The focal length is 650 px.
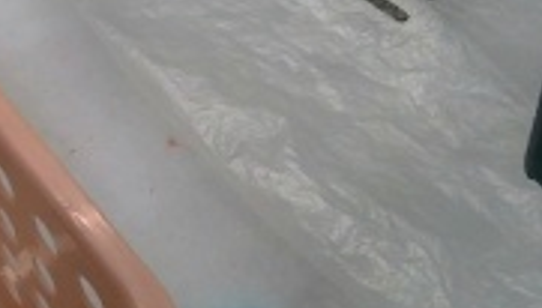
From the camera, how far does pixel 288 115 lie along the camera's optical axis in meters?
0.241

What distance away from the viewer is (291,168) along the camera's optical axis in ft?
0.749

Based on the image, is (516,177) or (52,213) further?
(516,177)

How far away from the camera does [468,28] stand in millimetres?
290

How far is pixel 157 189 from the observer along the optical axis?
0.693 feet

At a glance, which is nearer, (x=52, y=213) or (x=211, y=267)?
(x=52, y=213)

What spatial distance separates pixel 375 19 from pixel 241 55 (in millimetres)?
65

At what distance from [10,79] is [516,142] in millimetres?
188

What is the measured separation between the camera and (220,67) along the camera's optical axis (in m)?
0.246

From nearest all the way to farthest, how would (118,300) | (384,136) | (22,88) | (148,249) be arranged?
(118,300) < (148,249) < (22,88) < (384,136)

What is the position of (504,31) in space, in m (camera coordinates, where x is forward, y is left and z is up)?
(0.294, -0.100, 0.054)

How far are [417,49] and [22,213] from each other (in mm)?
193

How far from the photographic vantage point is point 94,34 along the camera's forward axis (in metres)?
0.242

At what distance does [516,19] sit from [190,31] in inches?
5.82

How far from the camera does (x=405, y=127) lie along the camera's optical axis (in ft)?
0.819

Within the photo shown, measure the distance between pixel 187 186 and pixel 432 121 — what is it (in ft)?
0.323

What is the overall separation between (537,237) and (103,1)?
17.9 cm

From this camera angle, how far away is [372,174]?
0.768 ft

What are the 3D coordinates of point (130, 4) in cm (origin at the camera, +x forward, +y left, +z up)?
(25.4, 5.7, 6.0)

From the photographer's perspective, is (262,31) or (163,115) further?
(262,31)

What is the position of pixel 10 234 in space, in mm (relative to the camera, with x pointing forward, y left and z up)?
(138, 57, -18)

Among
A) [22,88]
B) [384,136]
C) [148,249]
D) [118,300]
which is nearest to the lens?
[118,300]

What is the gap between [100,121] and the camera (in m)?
0.221
